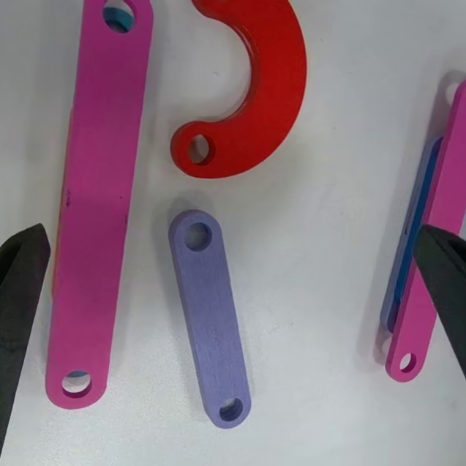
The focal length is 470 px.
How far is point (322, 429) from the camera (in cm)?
21.3
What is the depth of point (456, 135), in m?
0.186
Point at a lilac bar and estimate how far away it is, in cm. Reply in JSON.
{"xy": [200, 265], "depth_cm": 16.4}
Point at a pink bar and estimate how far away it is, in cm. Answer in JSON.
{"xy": [113, 52], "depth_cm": 13.6}
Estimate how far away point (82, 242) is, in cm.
14.6
